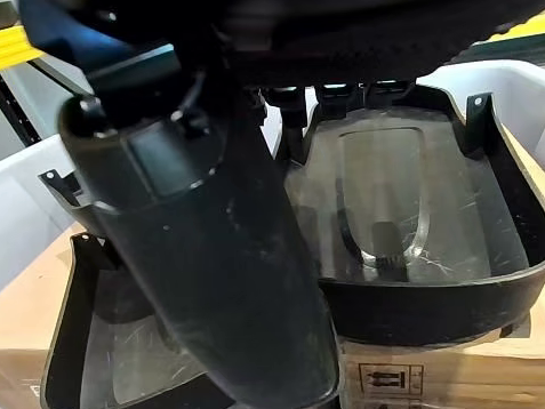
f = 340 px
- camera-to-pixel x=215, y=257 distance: 59 mm
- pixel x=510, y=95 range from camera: 309 mm
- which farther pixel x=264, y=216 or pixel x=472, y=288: pixel x=472, y=288
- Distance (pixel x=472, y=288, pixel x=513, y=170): 83 mm
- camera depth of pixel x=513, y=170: 163 mm
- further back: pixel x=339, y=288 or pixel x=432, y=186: pixel x=432, y=186
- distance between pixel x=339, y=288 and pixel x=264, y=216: 73 mm
